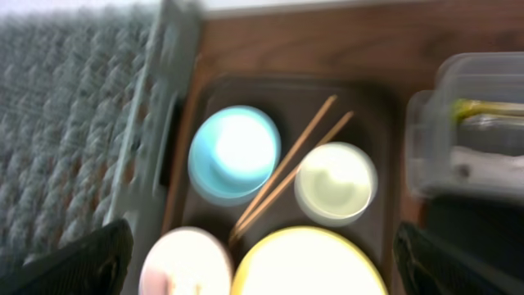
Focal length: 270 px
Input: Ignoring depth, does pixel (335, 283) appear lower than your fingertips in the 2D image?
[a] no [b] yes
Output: b
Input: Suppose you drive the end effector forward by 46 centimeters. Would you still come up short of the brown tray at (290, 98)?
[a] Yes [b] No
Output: b
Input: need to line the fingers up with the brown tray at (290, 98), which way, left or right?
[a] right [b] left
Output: a
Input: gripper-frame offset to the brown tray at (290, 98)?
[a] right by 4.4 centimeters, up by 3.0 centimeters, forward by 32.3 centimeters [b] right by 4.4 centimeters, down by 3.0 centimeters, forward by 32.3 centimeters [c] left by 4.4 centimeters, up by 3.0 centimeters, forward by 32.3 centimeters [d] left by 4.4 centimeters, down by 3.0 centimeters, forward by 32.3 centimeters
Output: b
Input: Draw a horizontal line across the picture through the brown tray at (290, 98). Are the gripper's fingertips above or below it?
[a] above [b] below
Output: b
